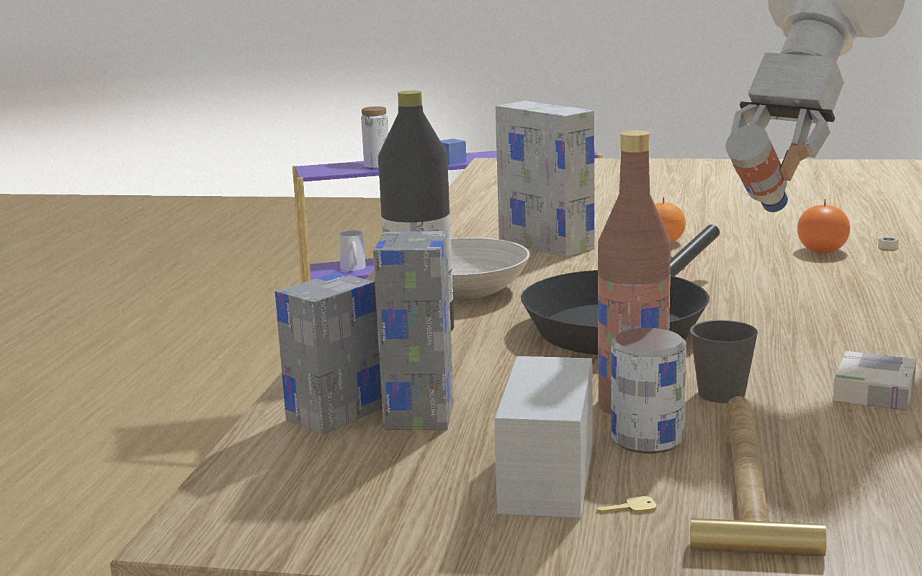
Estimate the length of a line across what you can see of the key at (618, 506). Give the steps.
True size ≈ 5.4 cm
Endpoints: (597, 509), (655, 503)
Size in the image = √((655 - 597)² + (509 - 503)²) = 58 px
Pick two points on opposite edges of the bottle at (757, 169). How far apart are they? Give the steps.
True size ≈ 4.5 cm
Endpoints: (741, 178), (779, 159)
Size in the image = √((779 - 741)² + (178 - 159)²) = 42 px
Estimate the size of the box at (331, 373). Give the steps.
True size ≈ 16.2 cm
Endpoints: (324, 277), (336, 427)
Size in the image = √((336 - 324)² + (427 - 277)²) = 150 px
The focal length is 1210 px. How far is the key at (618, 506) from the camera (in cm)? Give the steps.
Depth = focal length × true size / size in the image = 1210 × 5.4 / 58 = 112.7 cm
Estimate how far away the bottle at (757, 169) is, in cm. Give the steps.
Depth = focal length × true size / size in the image = 1210 × 4.5 / 42 = 129.6 cm
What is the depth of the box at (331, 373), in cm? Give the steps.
Depth = focal length × true size / size in the image = 1210 × 16.2 / 150 = 130.7 cm
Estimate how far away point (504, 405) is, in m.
1.10
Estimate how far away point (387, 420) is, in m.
1.29
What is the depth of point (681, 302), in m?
1.60
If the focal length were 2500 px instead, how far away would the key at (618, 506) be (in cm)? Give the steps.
Depth = focal length × true size / size in the image = 2500 × 5.4 / 58 = 232.8 cm
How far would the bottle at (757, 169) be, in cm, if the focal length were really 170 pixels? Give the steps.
Depth = focal length × true size / size in the image = 170 × 4.5 / 42 = 18.2 cm
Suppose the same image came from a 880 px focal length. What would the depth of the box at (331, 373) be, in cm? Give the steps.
Depth = focal length × true size / size in the image = 880 × 16.2 / 150 = 95.0 cm
